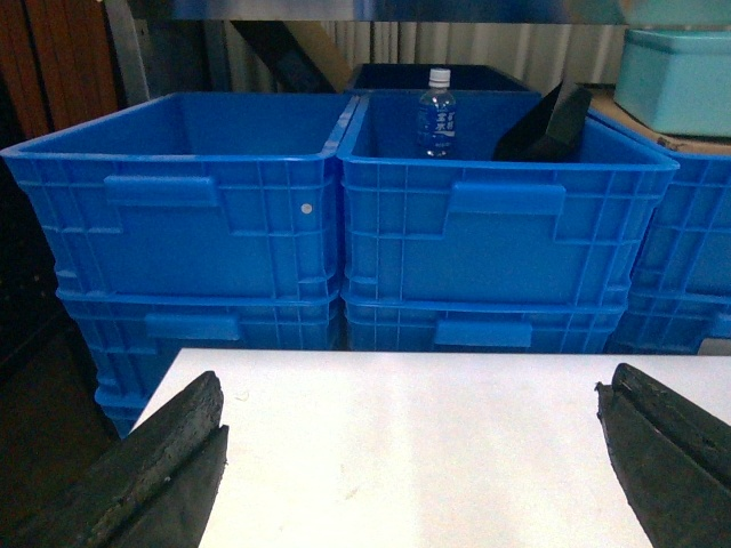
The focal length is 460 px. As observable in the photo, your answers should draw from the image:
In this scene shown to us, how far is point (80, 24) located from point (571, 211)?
798 millimetres

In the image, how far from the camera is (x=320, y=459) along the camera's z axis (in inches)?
15.24

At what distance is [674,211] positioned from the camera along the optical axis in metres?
0.480

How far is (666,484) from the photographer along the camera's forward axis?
8.5 centimetres

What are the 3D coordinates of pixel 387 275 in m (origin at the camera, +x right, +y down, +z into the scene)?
(0.012, -0.009, 0.484)

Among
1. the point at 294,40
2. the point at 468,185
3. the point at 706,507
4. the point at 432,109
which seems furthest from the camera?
the point at 294,40

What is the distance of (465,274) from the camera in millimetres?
480

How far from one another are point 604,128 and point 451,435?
420mm

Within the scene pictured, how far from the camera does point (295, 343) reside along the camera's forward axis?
526 millimetres

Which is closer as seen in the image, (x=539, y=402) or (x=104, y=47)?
(x=539, y=402)

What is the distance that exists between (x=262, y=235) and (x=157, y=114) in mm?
383

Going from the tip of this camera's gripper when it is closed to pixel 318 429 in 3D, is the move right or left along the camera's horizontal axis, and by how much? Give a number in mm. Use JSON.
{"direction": "left", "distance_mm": 61}

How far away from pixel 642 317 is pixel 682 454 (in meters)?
0.528

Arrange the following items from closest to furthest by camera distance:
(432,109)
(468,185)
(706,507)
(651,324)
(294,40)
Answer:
(706,507)
(468,185)
(651,324)
(432,109)
(294,40)

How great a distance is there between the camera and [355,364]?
489mm

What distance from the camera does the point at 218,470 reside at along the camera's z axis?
0.345ft

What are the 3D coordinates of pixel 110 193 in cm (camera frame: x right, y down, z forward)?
(-24.6, -8.5, 42.7)

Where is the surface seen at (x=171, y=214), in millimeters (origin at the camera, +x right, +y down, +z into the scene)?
(-197, -68, 445)

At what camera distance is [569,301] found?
49.4 cm

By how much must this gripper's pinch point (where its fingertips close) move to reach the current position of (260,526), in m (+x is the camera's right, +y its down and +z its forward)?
(-0.092, 0.154, 0.235)

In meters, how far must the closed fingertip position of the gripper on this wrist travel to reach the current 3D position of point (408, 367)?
0.392

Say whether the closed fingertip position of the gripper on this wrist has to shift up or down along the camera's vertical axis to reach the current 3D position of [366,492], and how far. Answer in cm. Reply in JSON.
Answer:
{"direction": "down", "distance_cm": 14.0}

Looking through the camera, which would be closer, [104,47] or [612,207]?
[612,207]

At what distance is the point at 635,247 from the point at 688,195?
0.078 m

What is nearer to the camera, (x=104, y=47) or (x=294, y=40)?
(x=104, y=47)

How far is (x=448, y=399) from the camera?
1.468 ft

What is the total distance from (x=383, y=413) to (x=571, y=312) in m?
0.230
